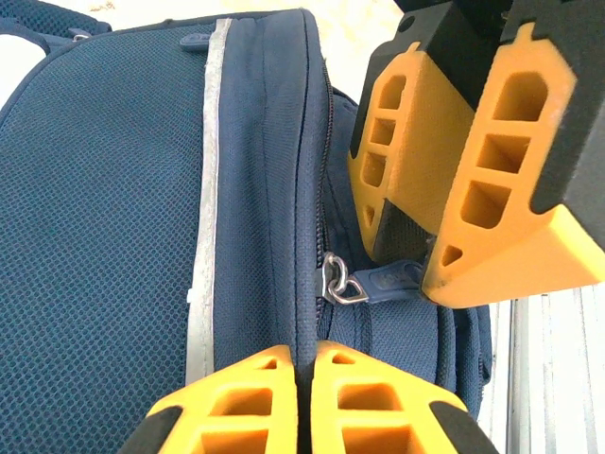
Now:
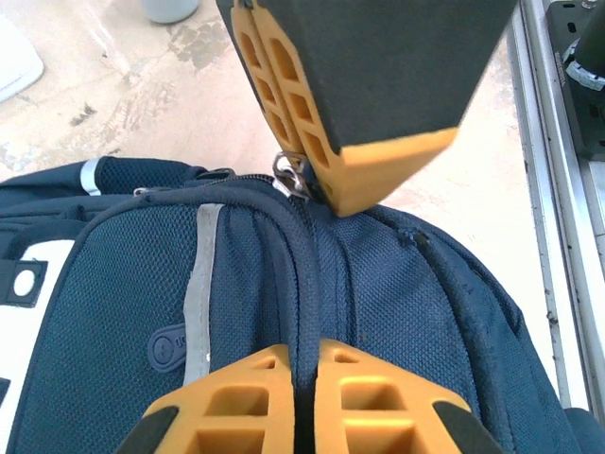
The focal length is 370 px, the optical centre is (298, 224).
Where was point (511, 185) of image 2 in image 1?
hidden
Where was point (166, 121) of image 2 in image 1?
hidden
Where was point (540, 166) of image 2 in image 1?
hidden
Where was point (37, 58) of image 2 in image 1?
out of view
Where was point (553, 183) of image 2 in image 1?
hidden
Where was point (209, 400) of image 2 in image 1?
on the gripper
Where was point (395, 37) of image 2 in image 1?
out of view
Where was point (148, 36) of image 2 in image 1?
out of view
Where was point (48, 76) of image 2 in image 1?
out of view
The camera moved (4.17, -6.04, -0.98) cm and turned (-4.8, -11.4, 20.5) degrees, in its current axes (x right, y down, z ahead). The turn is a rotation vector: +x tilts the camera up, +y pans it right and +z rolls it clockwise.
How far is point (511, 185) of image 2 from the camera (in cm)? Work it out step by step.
In image 1: hidden, so can't triangulate
Depth ≈ 29.1 cm
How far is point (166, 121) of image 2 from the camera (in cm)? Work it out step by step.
In image 1: hidden, so can't triangulate
Depth ≈ 37.4 cm
